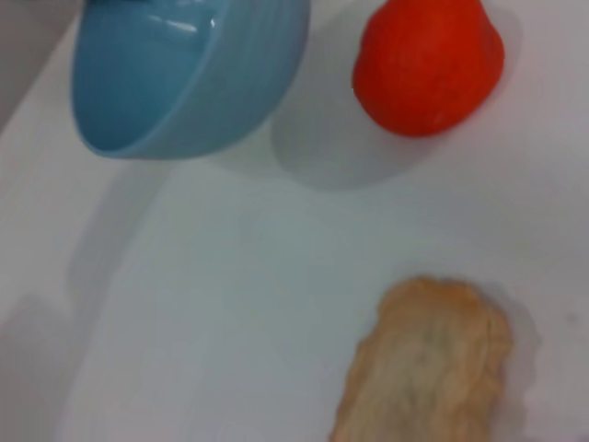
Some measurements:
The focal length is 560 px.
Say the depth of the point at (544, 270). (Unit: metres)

It's 0.251 m away.

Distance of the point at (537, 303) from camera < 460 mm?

Yes.

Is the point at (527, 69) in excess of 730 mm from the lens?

No.

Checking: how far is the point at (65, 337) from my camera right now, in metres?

Looks like 0.414 m.

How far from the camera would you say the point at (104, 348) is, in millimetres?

Roughly 387 mm from the viewpoint.

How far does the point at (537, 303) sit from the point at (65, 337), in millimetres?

My estimate is 327 mm.

